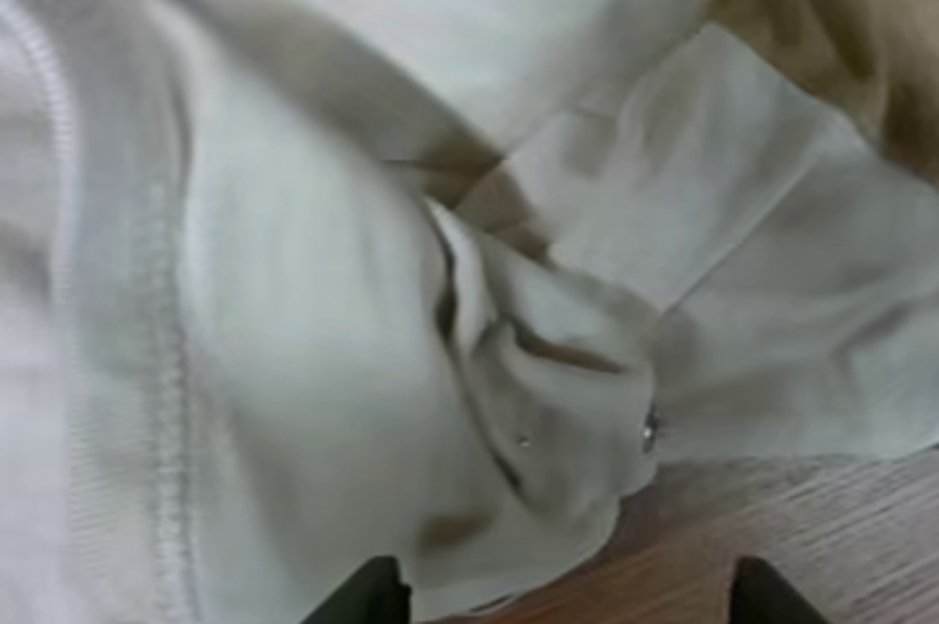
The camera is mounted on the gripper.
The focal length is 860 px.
**Question:** What horizontal-and-vertical displacement aligns the gripper with the garment seen at (350, 182)?
A) right by 0.033 meters and down by 0.032 meters B) left by 0.033 meters and up by 0.032 meters C) right by 0.033 meters and up by 0.032 meters D) left by 0.033 meters and down by 0.032 meters
**Answer:** B) left by 0.033 meters and up by 0.032 meters

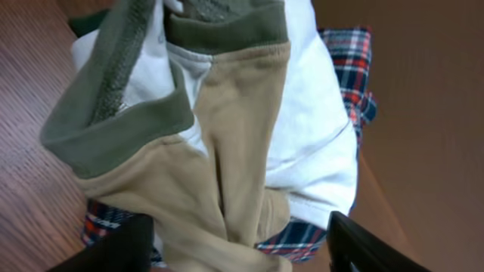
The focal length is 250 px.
**Question:** What horizontal-and-vertical displacement aligns the gripper with the garment seen at (144, 170)?
A) left by 0.039 meters and up by 0.017 meters B) right by 0.039 meters and up by 0.017 meters
**Answer:** A) left by 0.039 meters and up by 0.017 meters

